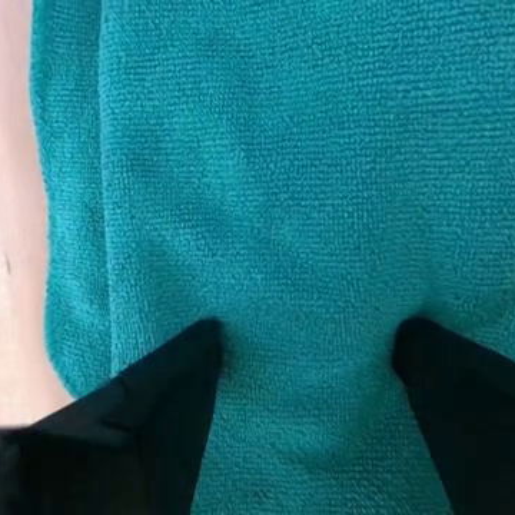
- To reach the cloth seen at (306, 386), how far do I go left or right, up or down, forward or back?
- 0.1 inches to the left; 0.3 inches down; 0.2 inches back
